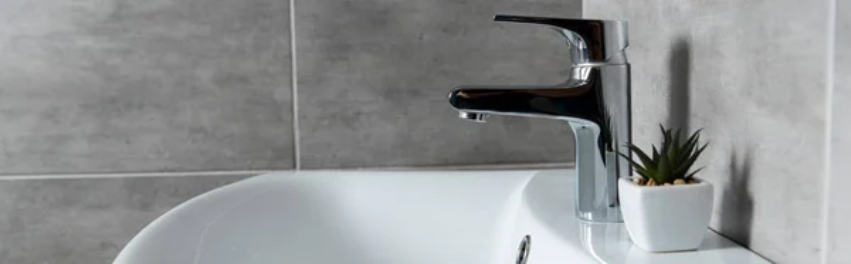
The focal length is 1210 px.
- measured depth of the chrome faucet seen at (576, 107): 100.2 cm.
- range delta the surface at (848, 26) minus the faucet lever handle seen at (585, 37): -25.0 cm.
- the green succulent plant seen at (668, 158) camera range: 87.5 cm.
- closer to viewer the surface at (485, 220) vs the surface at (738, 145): The surface at (738, 145).
